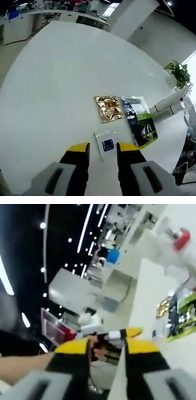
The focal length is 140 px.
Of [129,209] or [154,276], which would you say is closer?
[154,276]

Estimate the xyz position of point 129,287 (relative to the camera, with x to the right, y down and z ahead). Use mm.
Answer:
(891, -395, 3851)

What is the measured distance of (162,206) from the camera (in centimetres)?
160.3

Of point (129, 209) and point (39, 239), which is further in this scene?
point (129, 209)

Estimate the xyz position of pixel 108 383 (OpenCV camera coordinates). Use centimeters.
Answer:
(12.7, 116.1, 168.0)

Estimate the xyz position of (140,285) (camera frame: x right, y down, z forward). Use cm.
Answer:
(23.3, -8.5, 72.9)

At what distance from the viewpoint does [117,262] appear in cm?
294.9

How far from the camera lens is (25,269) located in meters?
3.227

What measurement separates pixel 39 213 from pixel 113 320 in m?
2.730

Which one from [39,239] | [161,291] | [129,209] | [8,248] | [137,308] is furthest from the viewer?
[129,209]

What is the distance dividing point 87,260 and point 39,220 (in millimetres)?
3314

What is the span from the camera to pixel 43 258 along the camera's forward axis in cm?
362.4

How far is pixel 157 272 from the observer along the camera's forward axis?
0.555 m

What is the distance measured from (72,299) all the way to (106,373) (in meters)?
3.320

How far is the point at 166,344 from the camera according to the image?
1.019 feet

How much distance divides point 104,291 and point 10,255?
2.561 metres

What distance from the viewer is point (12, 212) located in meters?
1.763

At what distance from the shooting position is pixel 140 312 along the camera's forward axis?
56.8 centimetres

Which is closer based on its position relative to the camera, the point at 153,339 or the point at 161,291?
the point at 153,339

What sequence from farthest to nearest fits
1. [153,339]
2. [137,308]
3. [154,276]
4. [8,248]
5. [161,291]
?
1. [8,248]
2. [137,308]
3. [154,276]
4. [161,291]
5. [153,339]

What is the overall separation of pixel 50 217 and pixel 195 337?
378.2cm

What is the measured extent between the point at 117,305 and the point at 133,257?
206.4 centimetres

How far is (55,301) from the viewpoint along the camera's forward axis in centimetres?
508.3
